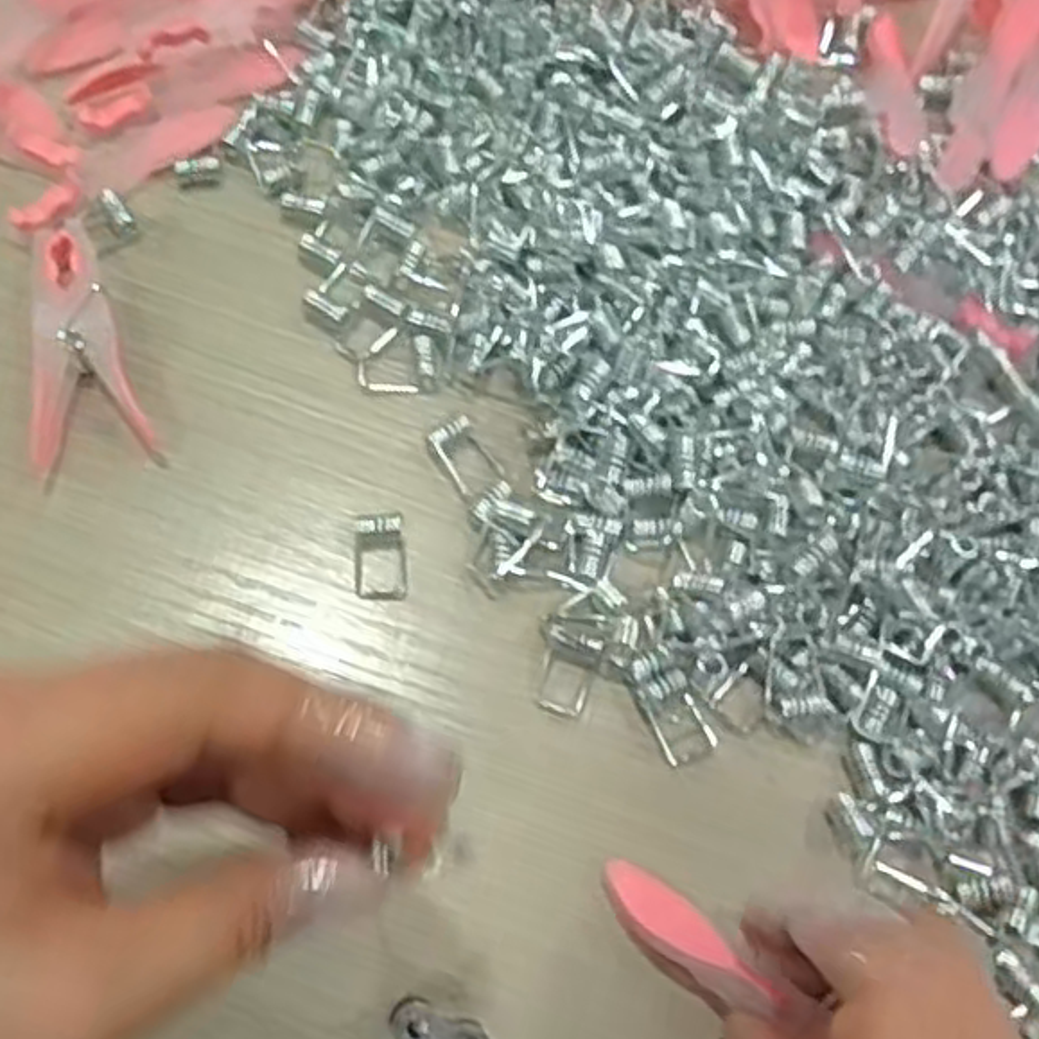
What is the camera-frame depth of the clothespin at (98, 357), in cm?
30.1
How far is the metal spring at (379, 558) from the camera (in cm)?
28.2
